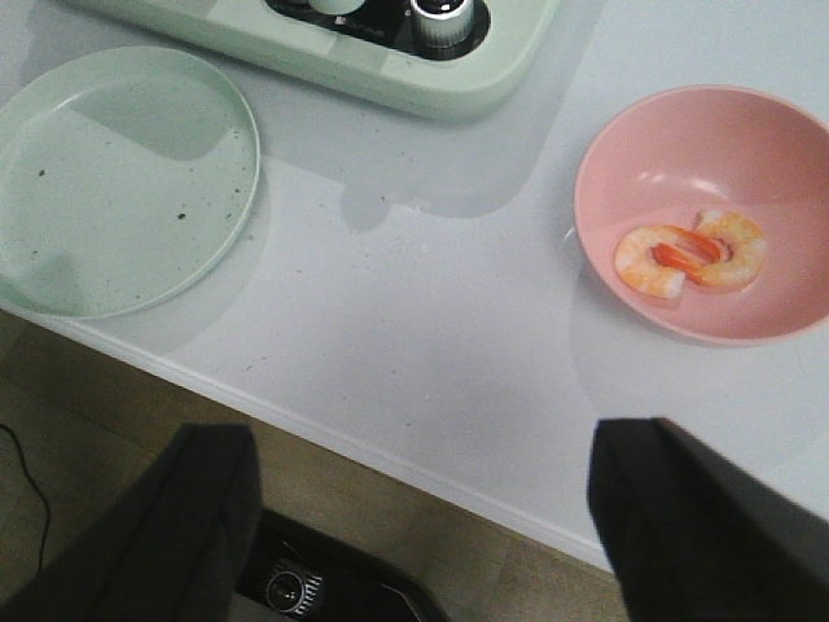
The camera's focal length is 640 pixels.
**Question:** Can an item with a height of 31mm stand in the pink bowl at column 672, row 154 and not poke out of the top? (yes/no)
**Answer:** yes

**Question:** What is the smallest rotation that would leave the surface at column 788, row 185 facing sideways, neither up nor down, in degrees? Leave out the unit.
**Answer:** 27

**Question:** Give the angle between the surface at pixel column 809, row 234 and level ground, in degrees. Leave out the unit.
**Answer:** 58

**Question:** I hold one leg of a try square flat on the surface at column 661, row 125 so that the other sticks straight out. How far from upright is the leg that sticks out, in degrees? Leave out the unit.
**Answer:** 59

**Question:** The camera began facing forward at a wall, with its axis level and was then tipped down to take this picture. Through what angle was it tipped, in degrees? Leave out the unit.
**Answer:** 71

